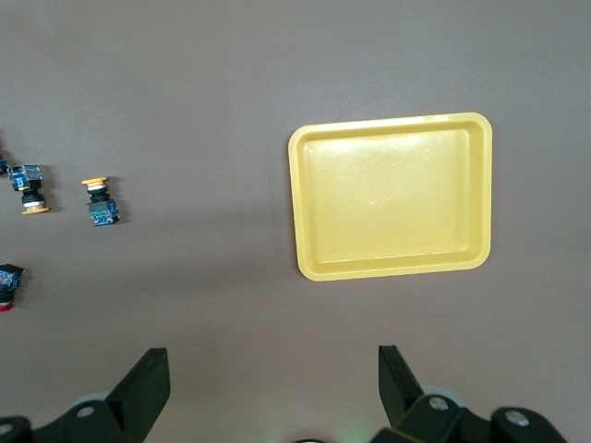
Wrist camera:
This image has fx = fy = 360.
Is the separation between pixel x=75, y=100 and the camera under 800 millimetres? Yes
Along the viewing direction, how far away is pixel x=214, y=320? 662 millimetres
How far into the scene is pixel x=437, y=177, counting from the camera? 611 millimetres
I need to know: is pixel x=387, y=385 over 69 millimetres from the camera? Yes
